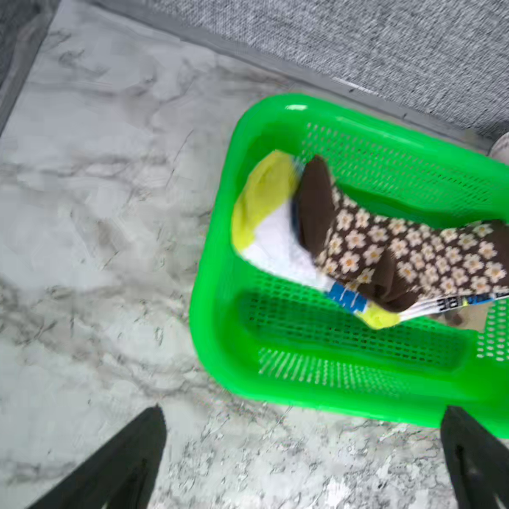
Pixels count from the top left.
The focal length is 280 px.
Lateral offset, tool tip to the green basket @ (284, 347) (cm)?
=> 1.4 centimeters left
Robot self-check: advance 30 centimeters in gripper direction; still short of the green basket @ (284, 347)?
=> no
